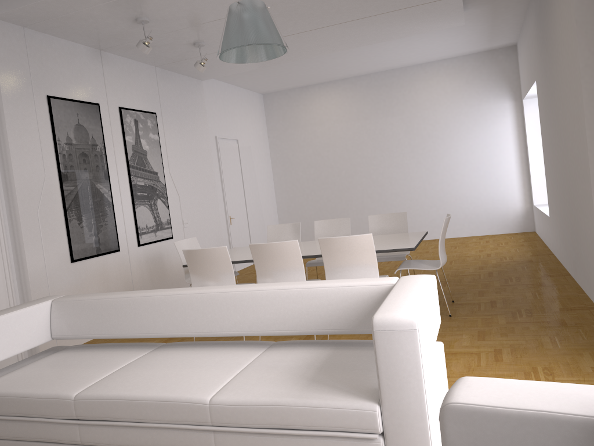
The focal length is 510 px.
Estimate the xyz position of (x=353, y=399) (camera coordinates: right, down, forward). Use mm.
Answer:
(226, 745, 2052)

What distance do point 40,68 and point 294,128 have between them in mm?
6385

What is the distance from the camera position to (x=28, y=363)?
320 cm

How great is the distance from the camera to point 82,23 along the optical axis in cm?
530

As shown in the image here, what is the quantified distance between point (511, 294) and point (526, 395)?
179 inches

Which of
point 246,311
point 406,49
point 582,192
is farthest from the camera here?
point 406,49

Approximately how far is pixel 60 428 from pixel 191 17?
170 inches

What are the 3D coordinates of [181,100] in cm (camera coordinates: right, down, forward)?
(-177, -171, 786)

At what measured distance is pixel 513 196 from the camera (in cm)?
982

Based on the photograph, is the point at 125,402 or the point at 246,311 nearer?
the point at 125,402

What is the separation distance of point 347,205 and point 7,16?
24.1 feet

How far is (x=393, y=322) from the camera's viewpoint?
1.94m

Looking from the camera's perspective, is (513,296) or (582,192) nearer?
(582,192)

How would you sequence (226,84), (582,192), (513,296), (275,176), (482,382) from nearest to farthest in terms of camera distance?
(482,382), (582,192), (513,296), (226,84), (275,176)

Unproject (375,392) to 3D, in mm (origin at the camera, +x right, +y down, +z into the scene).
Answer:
(320, 733, 2096)

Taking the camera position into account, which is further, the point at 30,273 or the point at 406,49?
the point at 406,49

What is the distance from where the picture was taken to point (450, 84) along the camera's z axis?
10.0 m

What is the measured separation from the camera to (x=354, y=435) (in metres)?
2.02

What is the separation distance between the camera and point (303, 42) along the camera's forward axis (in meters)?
6.99

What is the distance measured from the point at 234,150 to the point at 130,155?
3334 mm

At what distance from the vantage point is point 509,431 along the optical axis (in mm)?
1147

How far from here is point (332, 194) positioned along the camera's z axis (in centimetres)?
1101

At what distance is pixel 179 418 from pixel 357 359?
2.83ft
